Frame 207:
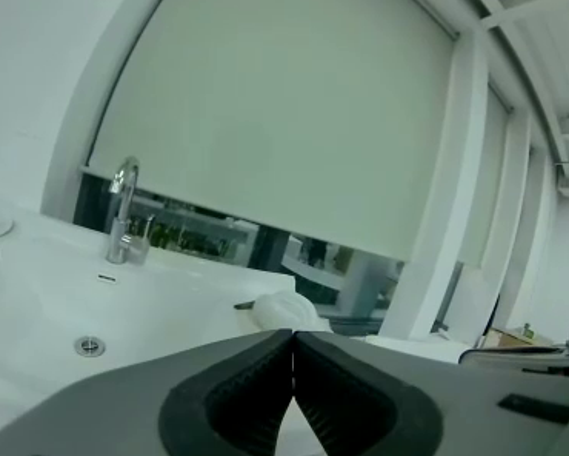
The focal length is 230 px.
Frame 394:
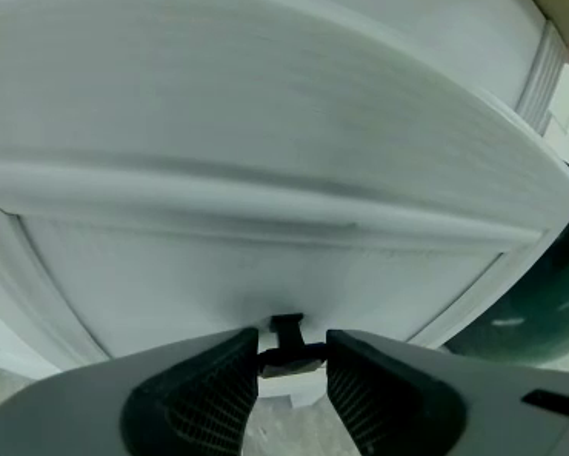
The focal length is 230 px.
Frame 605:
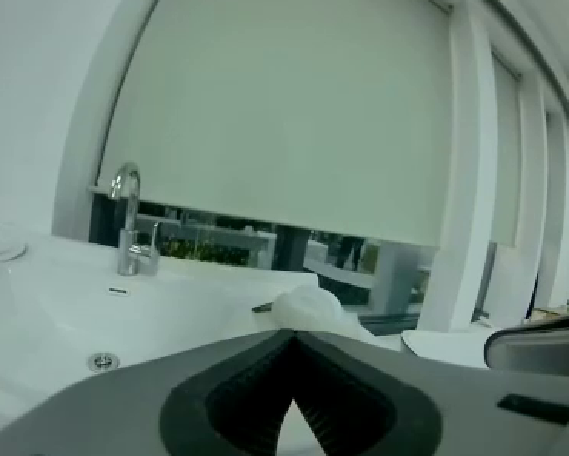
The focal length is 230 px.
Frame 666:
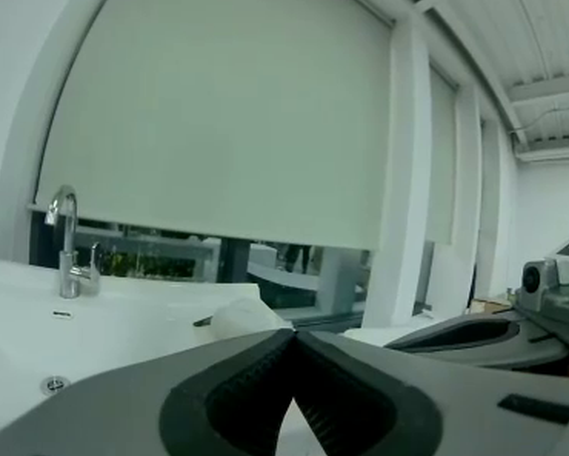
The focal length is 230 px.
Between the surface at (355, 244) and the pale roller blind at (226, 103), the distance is ninety centimetres.
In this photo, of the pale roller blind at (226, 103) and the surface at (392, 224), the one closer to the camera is the pale roller blind at (226, 103).
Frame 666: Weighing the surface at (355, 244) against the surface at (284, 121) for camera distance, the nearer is the surface at (284, 121).
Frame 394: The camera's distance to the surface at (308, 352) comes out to ten centimetres.
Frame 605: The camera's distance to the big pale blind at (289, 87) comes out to seventy-eight centimetres.
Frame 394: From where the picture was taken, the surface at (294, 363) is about nine centimetres away.
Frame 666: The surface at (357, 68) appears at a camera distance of one hundred nine centimetres.
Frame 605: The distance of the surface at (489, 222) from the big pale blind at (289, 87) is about one hundred twenty centimetres.
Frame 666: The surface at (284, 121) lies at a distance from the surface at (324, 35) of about fifty-eight centimetres.
